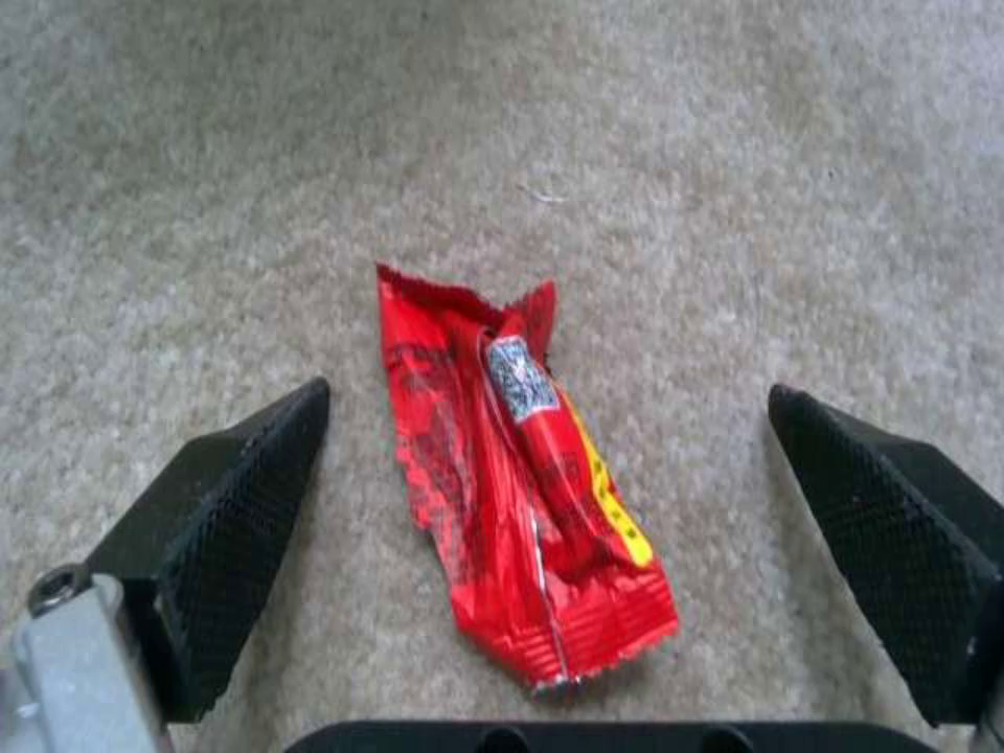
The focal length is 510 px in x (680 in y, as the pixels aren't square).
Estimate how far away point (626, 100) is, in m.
0.181
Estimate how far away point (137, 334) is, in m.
0.134
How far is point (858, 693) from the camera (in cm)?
11.5
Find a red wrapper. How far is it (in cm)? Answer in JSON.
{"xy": [560, 589], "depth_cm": 10.0}
